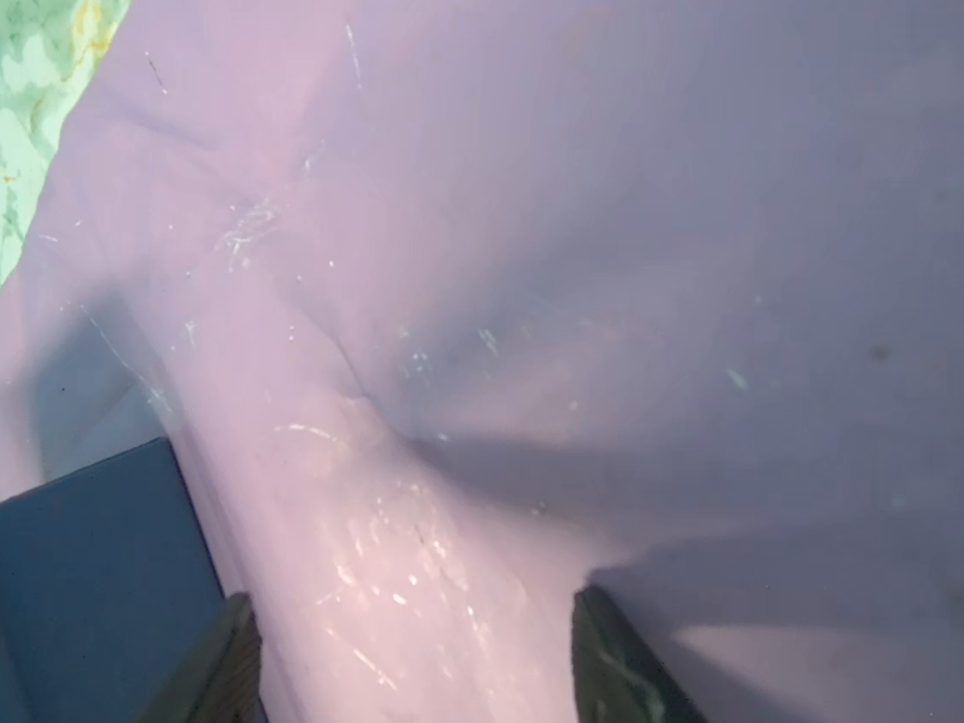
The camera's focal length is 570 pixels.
Right or left: which way to slide the gripper toward the box at (x=45, y=597)? left
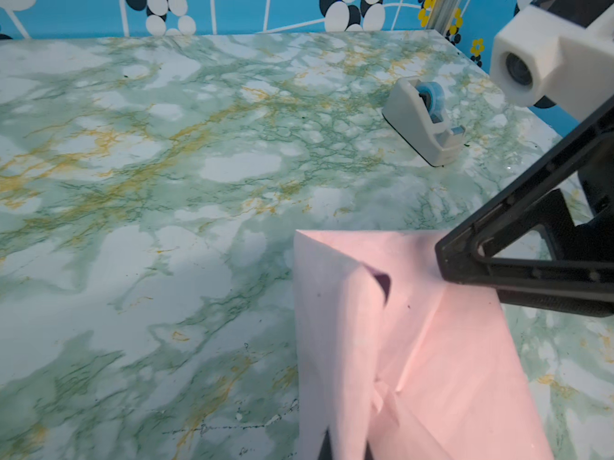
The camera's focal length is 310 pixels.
Right or left: which way to slide the gripper toward the paper at (x=456, y=383)? right
